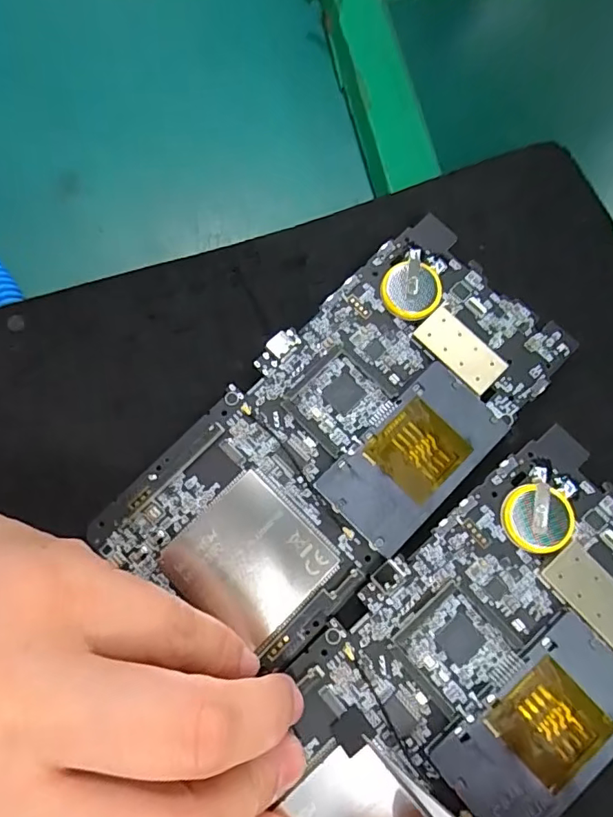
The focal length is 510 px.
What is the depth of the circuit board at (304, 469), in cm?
16.4
